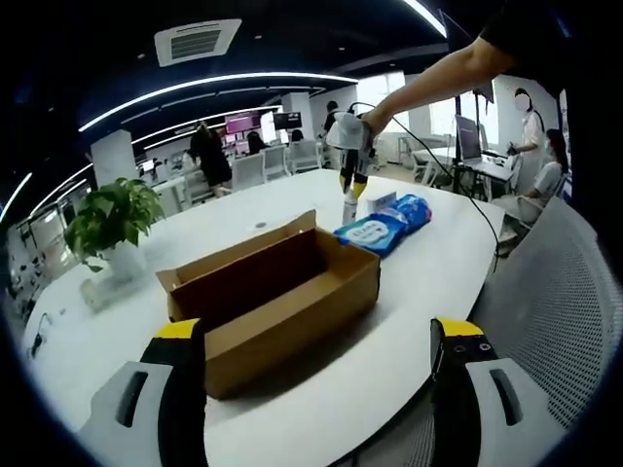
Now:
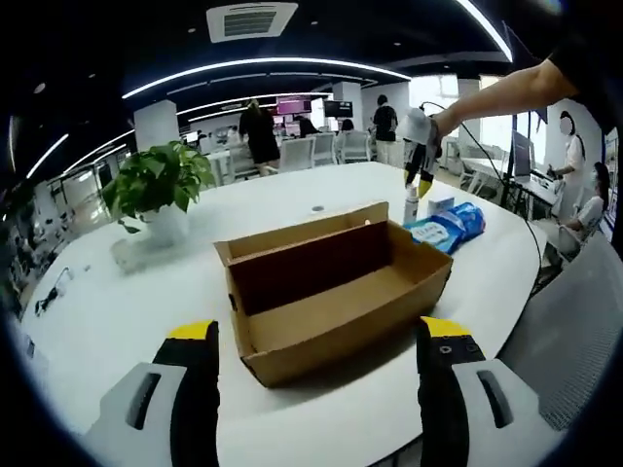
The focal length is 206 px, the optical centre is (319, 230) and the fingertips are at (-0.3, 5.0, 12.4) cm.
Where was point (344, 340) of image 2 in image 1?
[279, 347]
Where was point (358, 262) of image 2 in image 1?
[292, 271]
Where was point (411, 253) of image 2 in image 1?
[339, 256]
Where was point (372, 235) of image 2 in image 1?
[301, 244]
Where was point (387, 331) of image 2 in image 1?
[323, 334]
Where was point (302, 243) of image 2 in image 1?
[233, 262]
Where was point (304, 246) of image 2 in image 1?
[234, 264]
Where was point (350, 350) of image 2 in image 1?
[286, 357]
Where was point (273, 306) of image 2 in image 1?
[220, 324]
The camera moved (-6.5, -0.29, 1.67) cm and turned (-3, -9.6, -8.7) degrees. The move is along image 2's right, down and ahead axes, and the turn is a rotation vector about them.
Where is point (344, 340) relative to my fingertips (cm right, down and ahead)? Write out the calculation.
Match in image 1: (279, 347)
Lens distortion: too large to triangulate
Depth by eye ≈ 19.3 cm
Right of the camera ≈ 2.6 cm
Down from the camera ≈ 11.4 cm
Offset = (right, down, depth) - fingertips = (2.6, 11.4, 19.3) - (-0.3, 5.0, 12.4) = (2.9, 6.4, 6.9) cm
Would the fingertips close on that exact spot? no
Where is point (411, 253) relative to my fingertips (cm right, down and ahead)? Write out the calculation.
Match in image 1: (339, 256)
Lens distortion: too large to triangulate
Depth by eye ≈ 32.1 cm
Right of the camera ≈ 15.5 cm
Down from the camera ≈ 3.8 cm
Offset = (right, down, depth) - fingertips = (15.5, 3.8, 32.1) - (-0.3, 5.0, 12.4) = (15.8, -1.2, 19.7) cm
Would the fingertips close on that exact spot? no
